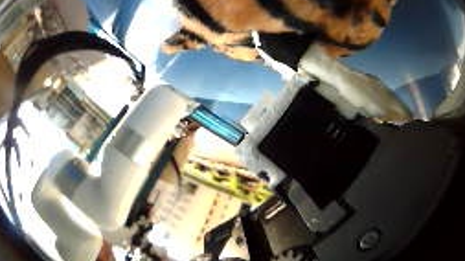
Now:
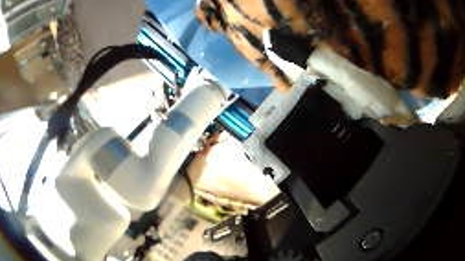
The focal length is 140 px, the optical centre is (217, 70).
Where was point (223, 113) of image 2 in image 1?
[194, 111]
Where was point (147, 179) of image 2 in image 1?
[106, 202]
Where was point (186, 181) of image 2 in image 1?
[173, 165]
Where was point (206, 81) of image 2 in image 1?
[165, 79]
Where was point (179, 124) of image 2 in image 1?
[131, 143]
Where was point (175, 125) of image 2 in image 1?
[123, 146]
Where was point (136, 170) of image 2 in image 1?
[94, 194]
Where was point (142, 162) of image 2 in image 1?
[97, 186]
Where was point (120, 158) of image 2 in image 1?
[76, 183]
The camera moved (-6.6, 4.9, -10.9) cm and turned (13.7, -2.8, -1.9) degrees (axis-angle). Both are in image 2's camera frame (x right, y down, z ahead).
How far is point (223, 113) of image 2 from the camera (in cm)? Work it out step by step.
In image 1: (194, 111)
Lens distortion: small
Corrected for the turn = (194, 111) rotated by (-13.7, 2.8, 1.9) degrees = (197, 150)
Disparity in y = 150 - 113 = 37 px
Pixels from centre = 150 - 70 = 80 px
Depth = (focal length × move down - pixels from centre × move ahead) / disparity = (140 × 4.9 - 80 × (-10.9)) / 37 = (686 - (-872)) / 37 = 1558 / 37 = 42.1 cm
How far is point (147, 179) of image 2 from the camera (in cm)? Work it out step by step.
In image 1: (106, 202)
Lens distortion: too large to triangulate
Estimated depth ≈ 18.9 cm
